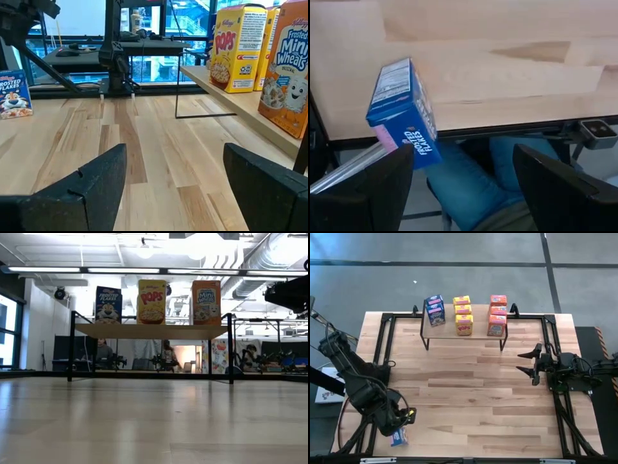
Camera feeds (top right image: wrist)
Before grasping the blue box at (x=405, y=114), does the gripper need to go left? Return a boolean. True
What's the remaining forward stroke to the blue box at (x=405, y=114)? Approx. 0.065 m
